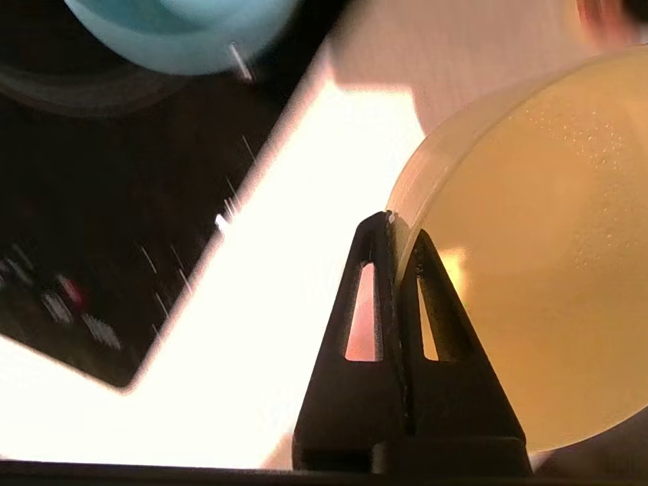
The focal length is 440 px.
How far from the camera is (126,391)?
0.32 metres

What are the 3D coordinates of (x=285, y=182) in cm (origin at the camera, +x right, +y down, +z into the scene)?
(-2.2, -3.6, 26.6)

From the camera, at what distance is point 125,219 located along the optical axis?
27.6 cm

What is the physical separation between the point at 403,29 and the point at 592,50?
103 millimetres

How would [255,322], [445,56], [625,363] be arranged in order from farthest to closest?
[255,322] > [445,56] > [625,363]

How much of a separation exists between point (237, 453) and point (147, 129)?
24.3cm

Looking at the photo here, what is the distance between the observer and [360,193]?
26.7 cm

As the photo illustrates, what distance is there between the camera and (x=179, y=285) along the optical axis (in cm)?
29.1

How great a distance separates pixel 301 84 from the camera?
0.808 ft

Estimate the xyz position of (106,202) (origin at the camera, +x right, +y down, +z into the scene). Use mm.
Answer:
(-131, -25, 272)

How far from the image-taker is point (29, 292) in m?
0.29

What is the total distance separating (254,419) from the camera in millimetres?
327

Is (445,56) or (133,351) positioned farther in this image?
(133,351)

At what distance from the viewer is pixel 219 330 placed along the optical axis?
0.30 meters

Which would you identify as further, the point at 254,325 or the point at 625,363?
the point at 254,325

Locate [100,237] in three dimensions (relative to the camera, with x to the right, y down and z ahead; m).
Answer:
(-0.139, -0.004, 0.280)

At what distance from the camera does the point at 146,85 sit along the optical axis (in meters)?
0.25

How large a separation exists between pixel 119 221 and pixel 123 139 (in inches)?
2.00

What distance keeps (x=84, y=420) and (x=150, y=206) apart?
0.18 meters

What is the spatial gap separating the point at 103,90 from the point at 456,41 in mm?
195

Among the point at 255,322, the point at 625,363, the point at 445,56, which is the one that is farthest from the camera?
the point at 255,322

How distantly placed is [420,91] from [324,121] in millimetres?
57
